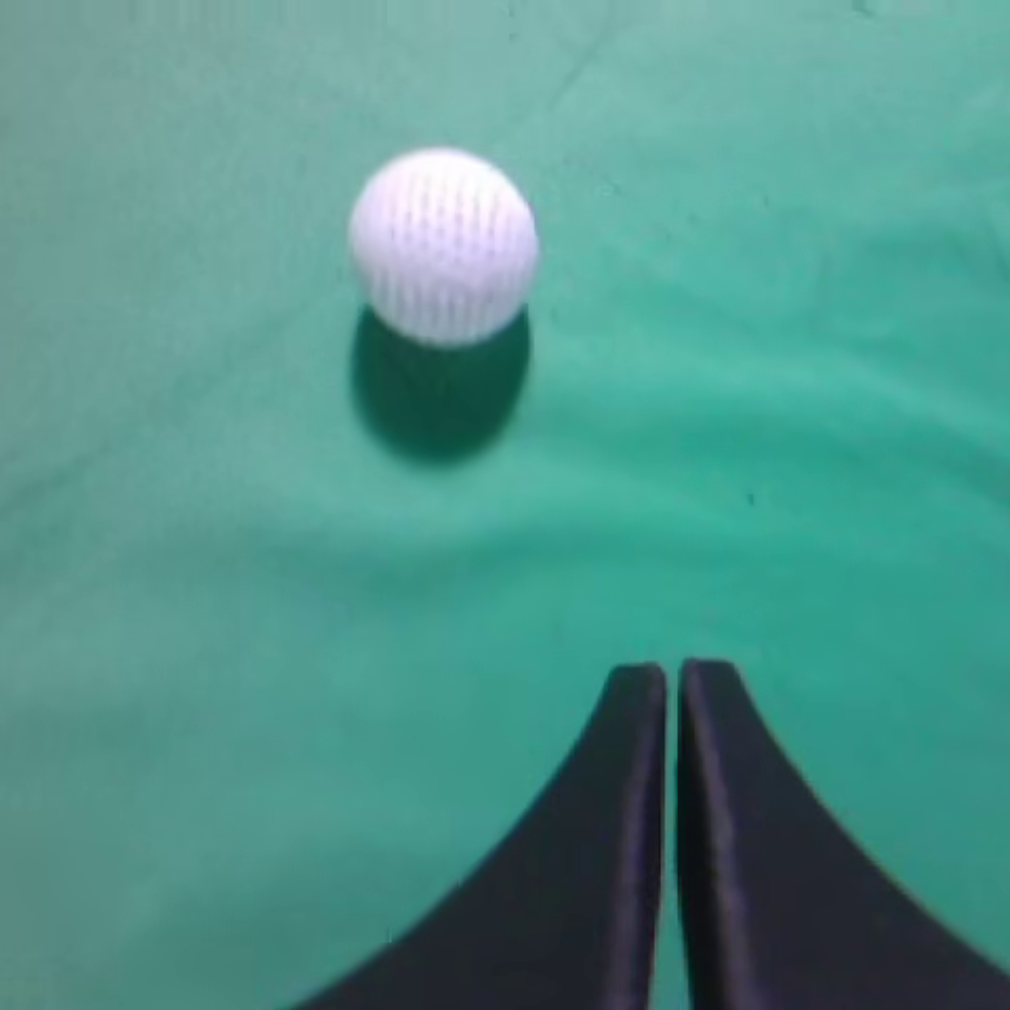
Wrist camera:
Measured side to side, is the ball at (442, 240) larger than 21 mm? Yes.
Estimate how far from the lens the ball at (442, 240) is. 20.8 cm.
